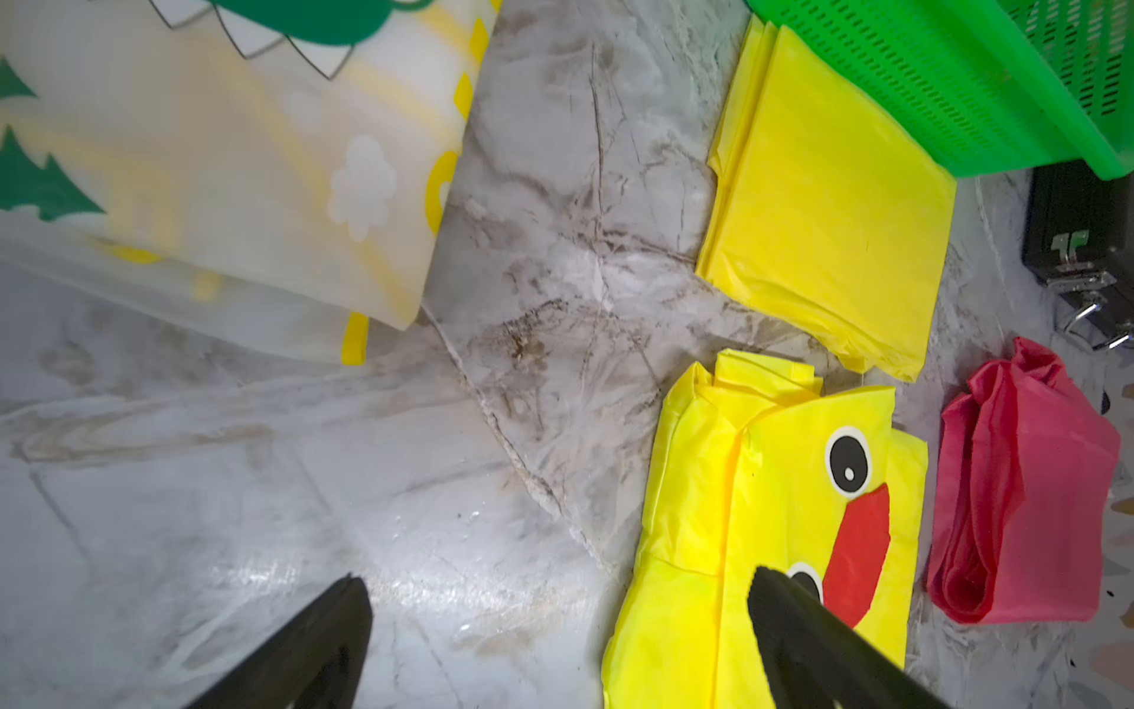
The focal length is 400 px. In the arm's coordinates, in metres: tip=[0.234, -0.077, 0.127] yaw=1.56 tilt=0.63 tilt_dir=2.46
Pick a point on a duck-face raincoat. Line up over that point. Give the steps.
Duck-face raincoat: at (778, 522)
Going straight down, the gripper lands at: (467, 475)
Gap right in the picture ≈ 0.186 m
Gap up in the picture ≈ -0.040 m
Picture right, in the arm's axes = (cos(yaw), sin(yaw)) = (cos(1.56), sin(1.56)) = (0.011, 1.000)
Picture up, in the arm's axes = (-sin(yaw), cos(yaw)) = (-1.000, 0.011)
Move = gap right × picture right + gap up × picture up = 0.186 × (0.011, 1.000) + (-0.040) × (-1.000, 0.011) = (0.042, 0.186) m
Goal = tip + move = (0.234, -0.077) + (0.042, 0.186) = (0.276, 0.109) m
Length of the move = √(0.042² + 0.186²) = 0.191 m
Lined up already (within 0.02 m)? 0.191 ≥ 0.02, so no
